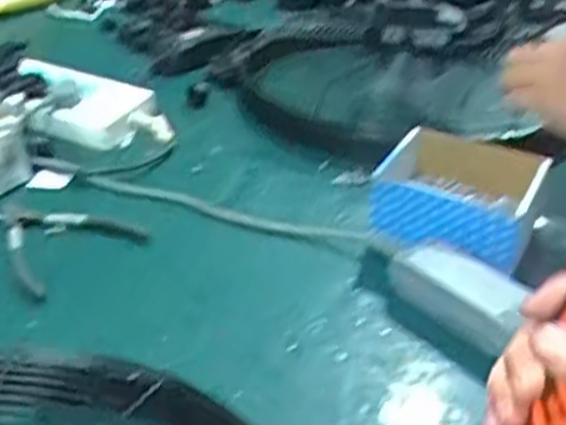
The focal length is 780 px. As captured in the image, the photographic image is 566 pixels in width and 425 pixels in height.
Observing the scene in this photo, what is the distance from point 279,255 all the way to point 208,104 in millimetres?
300

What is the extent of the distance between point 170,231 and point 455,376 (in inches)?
11.67

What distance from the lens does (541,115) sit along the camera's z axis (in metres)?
0.75

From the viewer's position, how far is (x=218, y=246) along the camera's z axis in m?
0.73

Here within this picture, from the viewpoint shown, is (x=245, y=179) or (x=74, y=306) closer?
(x=74, y=306)

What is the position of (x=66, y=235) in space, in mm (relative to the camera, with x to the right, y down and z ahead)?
(-195, 21, 705)

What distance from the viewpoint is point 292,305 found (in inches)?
25.57

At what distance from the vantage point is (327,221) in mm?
740

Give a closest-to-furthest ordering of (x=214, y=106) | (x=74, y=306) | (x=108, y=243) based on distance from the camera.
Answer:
1. (x=74, y=306)
2. (x=108, y=243)
3. (x=214, y=106)

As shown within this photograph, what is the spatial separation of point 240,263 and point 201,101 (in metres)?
0.31

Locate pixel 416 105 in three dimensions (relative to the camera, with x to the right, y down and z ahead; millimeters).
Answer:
(174, -139, 1022)

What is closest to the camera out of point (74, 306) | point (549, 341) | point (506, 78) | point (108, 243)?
point (549, 341)

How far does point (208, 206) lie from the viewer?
76.3 centimetres

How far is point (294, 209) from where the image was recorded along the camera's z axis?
0.76 meters

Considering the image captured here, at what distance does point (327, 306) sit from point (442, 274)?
0.323ft

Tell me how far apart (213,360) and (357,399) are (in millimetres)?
111

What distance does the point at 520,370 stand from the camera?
34.6 cm

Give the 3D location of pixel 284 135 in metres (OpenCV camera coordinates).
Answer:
(0.001, -0.088, 0.893)

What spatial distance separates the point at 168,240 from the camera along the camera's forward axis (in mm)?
714

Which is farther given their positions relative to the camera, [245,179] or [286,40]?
[286,40]

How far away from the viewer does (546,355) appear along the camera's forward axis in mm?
315

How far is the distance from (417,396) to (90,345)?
0.808ft

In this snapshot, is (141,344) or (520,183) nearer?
(141,344)
